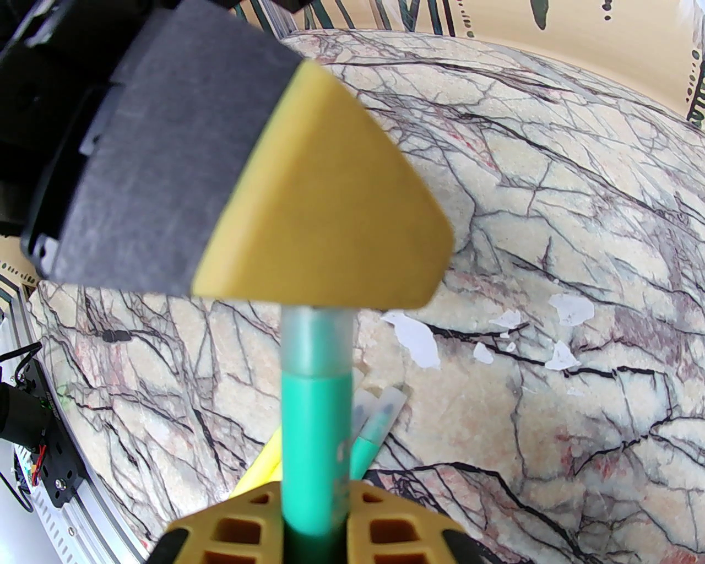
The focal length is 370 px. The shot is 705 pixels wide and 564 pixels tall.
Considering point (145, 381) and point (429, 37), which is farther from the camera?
point (429, 37)

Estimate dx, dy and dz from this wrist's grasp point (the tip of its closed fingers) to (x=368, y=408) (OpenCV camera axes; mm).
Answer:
(29, 26, 126)

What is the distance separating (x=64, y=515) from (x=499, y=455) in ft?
1.272

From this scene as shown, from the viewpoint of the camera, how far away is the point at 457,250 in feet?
0.843

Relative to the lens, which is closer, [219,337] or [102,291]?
[219,337]

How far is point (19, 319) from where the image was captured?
0.429 m

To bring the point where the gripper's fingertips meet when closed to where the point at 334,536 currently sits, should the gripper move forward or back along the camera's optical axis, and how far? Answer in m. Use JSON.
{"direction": "back", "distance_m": 0.024}

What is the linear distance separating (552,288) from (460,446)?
0.124m

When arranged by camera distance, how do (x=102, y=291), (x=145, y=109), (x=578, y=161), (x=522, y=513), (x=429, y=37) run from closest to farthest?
(x=145, y=109)
(x=522, y=513)
(x=578, y=161)
(x=102, y=291)
(x=429, y=37)

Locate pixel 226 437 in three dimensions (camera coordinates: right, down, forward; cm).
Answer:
(-6.5, 10.7, 24.1)

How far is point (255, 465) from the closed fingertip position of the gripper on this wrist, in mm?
142

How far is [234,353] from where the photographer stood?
274 mm

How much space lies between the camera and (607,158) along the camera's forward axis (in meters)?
0.247

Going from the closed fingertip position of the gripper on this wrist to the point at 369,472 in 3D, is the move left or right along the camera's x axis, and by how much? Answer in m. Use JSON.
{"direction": "right", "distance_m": 0.029}

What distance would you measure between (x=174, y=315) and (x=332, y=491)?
277 millimetres

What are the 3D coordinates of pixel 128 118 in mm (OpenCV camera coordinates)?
(-29, -25, 46)

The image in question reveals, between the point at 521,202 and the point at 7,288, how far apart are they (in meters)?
0.737

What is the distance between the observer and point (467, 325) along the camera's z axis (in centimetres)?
22.7

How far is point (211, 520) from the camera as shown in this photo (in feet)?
0.207

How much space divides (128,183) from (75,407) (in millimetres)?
367

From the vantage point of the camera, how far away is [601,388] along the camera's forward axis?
0.172 meters

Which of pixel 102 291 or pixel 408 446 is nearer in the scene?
pixel 408 446

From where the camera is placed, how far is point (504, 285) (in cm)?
23.1

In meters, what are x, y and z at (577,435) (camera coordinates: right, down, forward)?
(0.158, 0.091, 0.165)

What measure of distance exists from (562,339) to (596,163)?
0.184 meters

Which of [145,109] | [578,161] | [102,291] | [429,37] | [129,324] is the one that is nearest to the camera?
[145,109]

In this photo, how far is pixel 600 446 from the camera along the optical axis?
0.155 meters
